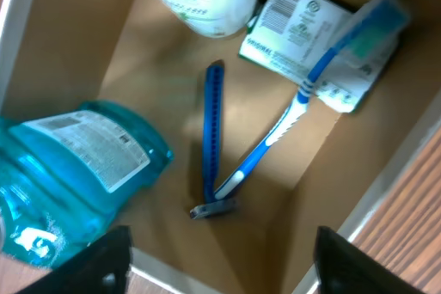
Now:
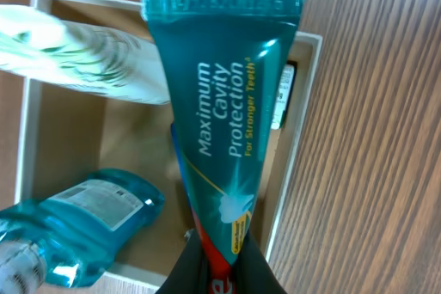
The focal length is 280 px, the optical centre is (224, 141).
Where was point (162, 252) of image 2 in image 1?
[161, 226]
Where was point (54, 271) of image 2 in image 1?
[19, 238]
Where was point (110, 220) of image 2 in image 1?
[108, 175]
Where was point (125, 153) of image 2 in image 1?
[137, 88]
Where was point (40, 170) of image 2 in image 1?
[21, 79]
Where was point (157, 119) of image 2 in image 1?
[192, 55]
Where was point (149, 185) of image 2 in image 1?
[157, 136]
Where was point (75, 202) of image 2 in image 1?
[64, 138]
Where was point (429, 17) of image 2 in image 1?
out of view
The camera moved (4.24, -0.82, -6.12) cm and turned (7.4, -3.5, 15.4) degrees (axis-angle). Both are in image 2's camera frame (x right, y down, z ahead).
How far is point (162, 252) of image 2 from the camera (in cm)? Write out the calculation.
Match in image 1: (161, 226)
Lens distortion: small
Without the rotation = (161, 226) rotated by (-7.4, 3.5, -15.4) degrees = (206, 278)
Disparity in x = 206 - 162 = 44 px
Pixels from centre = 206 - 224 = -18 px
Depth = (focal length × move right - pixels from centre × move ahead) / disparity = (280 × 4.24 - (-18) × (-6.12)) / 44 = (1187.2 - 110.16) / 44 = 1077.04 / 44 = 24.5 cm
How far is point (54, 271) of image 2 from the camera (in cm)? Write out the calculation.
Match in image 1: (19, 238)
Lens distortion: small
Without the rotation = (19, 238) rotated by (-7.4, 3.5, -15.4) degrees = (70, 327)
Disparity in y = 327 - 271 = 56 px
Pixels from centre = 327 - 141 = 186 px
Depth = (focal length × move down - pixels from centre × move ahead) / disparity = (280 × (-0.82) - 186 × (-6.12)) / 56 = (-229.6 - (-1138.32)) / 56 = 908.72 / 56 = 16.2 cm
